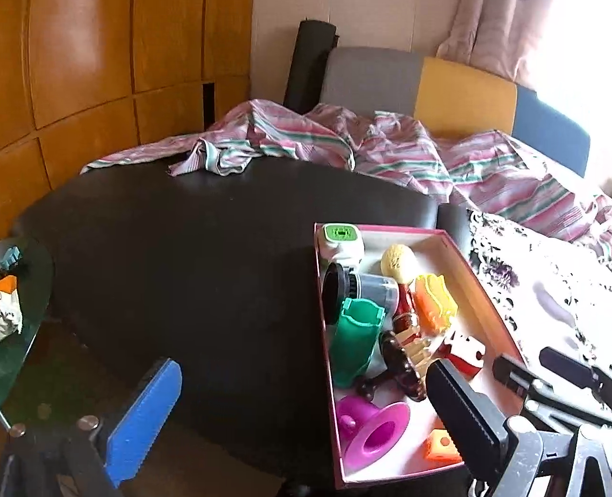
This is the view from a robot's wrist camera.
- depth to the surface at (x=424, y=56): 89.8 centimetres
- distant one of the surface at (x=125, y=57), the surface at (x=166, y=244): the surface at (x=125, y=57)
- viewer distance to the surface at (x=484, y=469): 5.4 centimetres
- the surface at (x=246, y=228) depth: 42.6 centimetres
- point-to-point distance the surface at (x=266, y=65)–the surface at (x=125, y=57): 82.5 centimetres
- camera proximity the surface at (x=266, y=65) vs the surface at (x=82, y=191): the surface at (x=82, y=191)
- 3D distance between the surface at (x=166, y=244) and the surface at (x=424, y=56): 112.0 centimetres
